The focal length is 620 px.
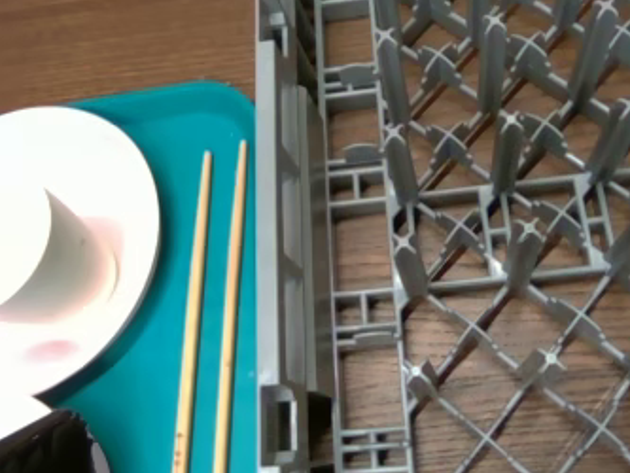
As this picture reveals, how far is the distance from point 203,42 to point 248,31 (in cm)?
3.3

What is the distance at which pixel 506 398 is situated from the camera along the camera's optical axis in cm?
30.5

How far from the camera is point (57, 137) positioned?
0.415 metres

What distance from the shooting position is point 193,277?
0.369 metres

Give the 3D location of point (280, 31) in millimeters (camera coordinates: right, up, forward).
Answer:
(-17, 107, 321)

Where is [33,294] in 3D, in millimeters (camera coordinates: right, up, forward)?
(-133, -27, 309)

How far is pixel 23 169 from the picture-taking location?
0.421m

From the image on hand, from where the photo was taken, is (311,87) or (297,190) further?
(311,87)

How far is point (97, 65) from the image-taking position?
44.7 centimetres

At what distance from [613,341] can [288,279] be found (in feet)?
0.559

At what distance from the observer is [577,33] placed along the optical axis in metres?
0.355

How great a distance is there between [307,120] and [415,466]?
0.185m

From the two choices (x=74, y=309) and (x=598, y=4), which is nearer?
(x=598, y=4)

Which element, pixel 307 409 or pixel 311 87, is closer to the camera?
pixel 307 409

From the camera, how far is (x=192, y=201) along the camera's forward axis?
1.276 feet

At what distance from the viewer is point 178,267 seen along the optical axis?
1.235 feet

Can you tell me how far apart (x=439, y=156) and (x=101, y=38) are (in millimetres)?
269

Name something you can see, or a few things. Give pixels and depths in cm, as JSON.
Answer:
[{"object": "cup", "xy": [6, 243], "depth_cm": 30.6}]
